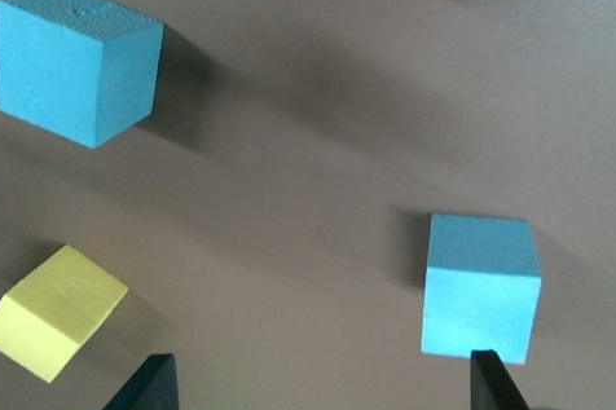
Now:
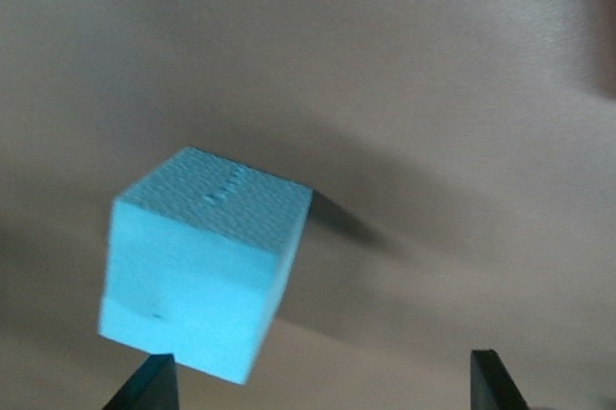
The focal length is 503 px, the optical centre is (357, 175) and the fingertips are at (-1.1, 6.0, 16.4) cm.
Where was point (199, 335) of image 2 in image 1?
[61, 107]
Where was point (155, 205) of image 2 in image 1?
[23, 5]
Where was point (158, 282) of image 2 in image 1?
[29, 64]
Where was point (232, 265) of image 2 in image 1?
[75, 49]
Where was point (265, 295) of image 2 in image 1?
[100, 73]
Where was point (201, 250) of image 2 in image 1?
[53, 38]
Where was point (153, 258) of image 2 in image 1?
[23, 44]
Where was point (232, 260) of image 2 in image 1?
[75, 46]
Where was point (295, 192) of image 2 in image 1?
[146, 20]
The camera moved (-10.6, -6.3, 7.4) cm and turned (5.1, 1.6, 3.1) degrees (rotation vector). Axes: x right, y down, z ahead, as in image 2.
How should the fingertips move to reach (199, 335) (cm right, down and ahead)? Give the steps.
Match in image 1: (61, 107)
Lens distortion: small
Without the rotation = (61, 107) rotated by (-5.1, -1.6, -3.1) degrees = (42, 168)
Parallax in y = 168 - 335 = -167 px
Pixels from centre = 168 - 175 = -7 px
Depth = (focal length × move down - pixels from centre × move ahead) / parallax = (503 × (-6.3) - (-7) × 7.4) / (-167) = (-3168.9 - (-51.8)) / (-167) = -3117.1 / (-167) = 18.7 cm
Right of the camera = (x - centre x) × depth / focal length = (199 - 357) × 18.7 / 503 = -5.9 cm
Down from the camera = (y - centre y) × depth / focal length = (335 - 175) × 18.7 / 503 = 5.9 cm
From the fingertips = (right, down, depth) - fingertips = (-5.9, 5.9, 18.7) - (-1.1, 6.0, 16.4) = (-4.8, -0.1, 2.3) cm
Between the fingers? no
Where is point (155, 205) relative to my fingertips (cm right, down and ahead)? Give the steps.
Match in image 1: (23, 5)
Lens distortion: small
Without the rotation = (23, 5) rotated by (-5.1, -1.6, -3.1) degrees = (3, 69)
Parallax in x = 3 - 155 = -152 px
Pixels from centre = 3 - 357 = -354 px
Depth = (focal length × move right - pixels from centre × move ahead) / parallax = (503 × (-10.6) - (-354) × 7.4) / (-152) = (-5331.8 - (-2619.6)) / (-152) = -2712.2 / (-152) = 17.8 cm
Right of the camera = (x - centre x) × depth / focal length = (155 - 357) × 17.8 / 503 = -7.1 cm
Down from the camera = (y - centre y) × depth / focal length = (205 - 175) × 17.8 / 503 = 1.1 cm
From the fingertips = (right, down, depth) - fingertips = (-7.1, 1.1, 17.8) - (-1.1, 6.0, 16.4) = (-6.0, -4.9, 1.4) cm
Between the fingers? no
